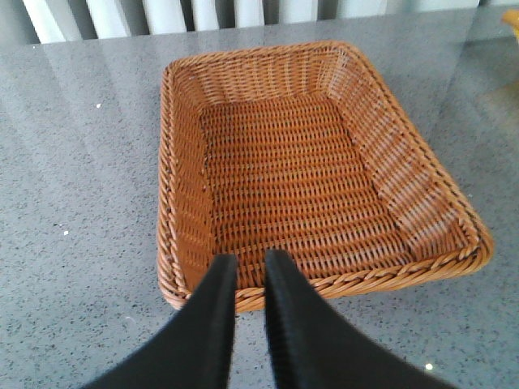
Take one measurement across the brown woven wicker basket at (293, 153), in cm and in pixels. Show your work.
Actual size ~ 24.0 cm
Edge pixels: (159, 191), (433, 154)
Size in pixels = sqrt((433 - 159)**2 + (191 - 154)**2) = 276 px
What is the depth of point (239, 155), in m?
0.440
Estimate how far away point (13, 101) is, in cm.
53.7
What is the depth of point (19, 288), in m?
0.343
